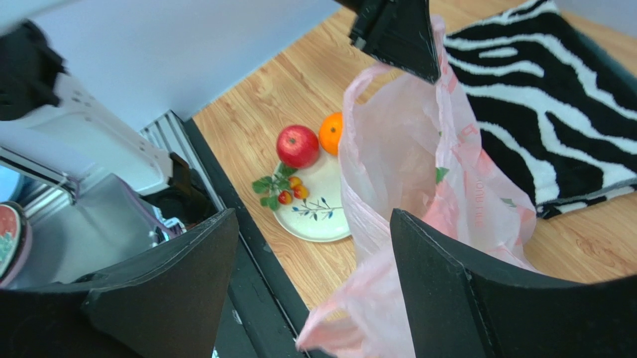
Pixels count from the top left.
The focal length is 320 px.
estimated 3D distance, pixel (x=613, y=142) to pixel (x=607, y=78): 11.0 centimetres
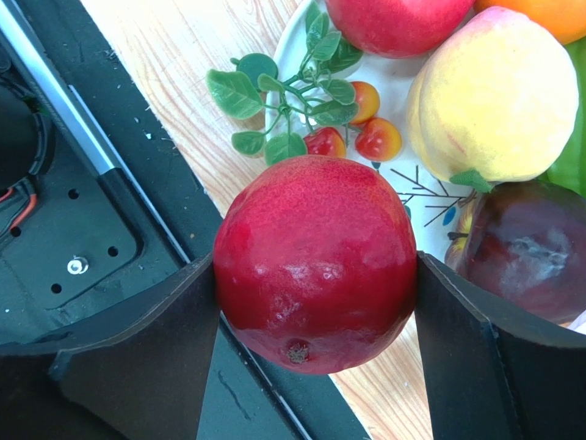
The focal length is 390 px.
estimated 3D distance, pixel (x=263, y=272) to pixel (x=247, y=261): 0.6 centimetres
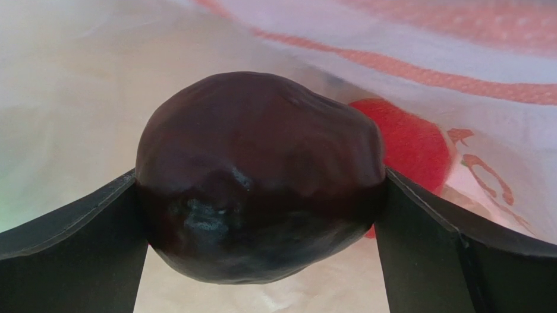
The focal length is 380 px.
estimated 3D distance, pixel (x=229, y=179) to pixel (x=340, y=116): 4.2 centimetres
